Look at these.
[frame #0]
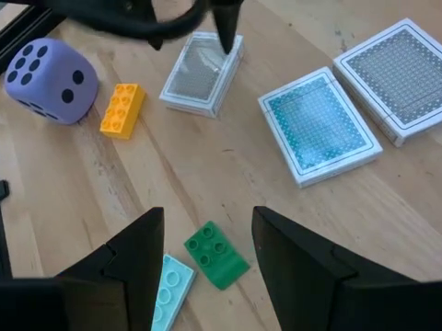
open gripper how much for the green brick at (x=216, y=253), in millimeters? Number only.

31

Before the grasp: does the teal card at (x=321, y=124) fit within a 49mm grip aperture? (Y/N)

N.

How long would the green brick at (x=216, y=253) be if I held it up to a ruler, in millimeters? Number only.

50

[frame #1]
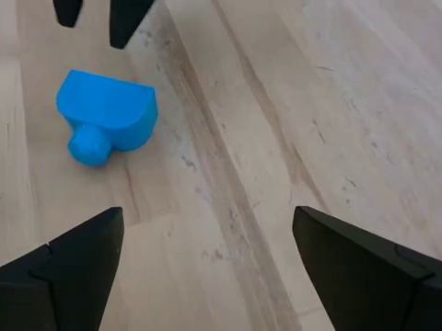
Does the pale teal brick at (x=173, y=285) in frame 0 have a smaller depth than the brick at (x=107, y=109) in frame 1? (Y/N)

N.

